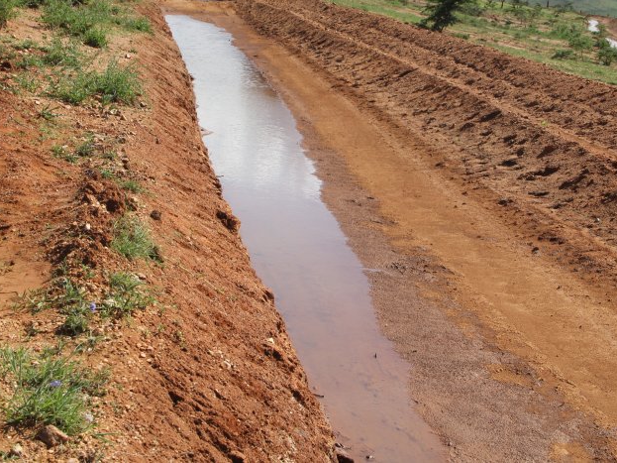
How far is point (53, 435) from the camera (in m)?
4.14
